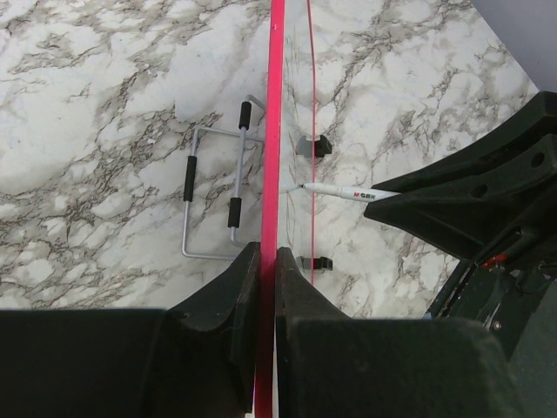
[request] Could you figure out which of the spot at pixel (x=526, y=192) and the spot at pixel (x=349, y=181) is farther away? Reply in plain English.
[reply] The spot at pixel (x=349, y=181) is farther.
[request] Relative to the camera, is the spot at pixel (x=83, y=18) nearer than the spot at pixel (x=251, y=56)?
[reply] Yes
[request] If you measured straight from the spot at pixel (x=382, y=38) to the spot at pixel (x=83, y=18) with a ruler, what would you get? Reply in plain English.
[reply] The distance is about 16.6 inches.
[request] In terms of depth, which comes first from the camera: the spot at pixel (x=225, y=400) or the spot at pixel (x=382, y=38)? Reply in plain English.
[reply] Pretty sure it's the spot at pixel (x=225, y=400).
[request] What's the distance from my viewpoint to the spot at pixel (x=105, y=64)? Reply in plain English.
[reply] Roughly 15.1 inches from the viewpoint.
[request] For the log: distance between the spot at pixel (x=105, y=64) and the spot at pixel (x=251, y=56)? Reply in plain English.
[reply] Straight line: 7.0 inches.
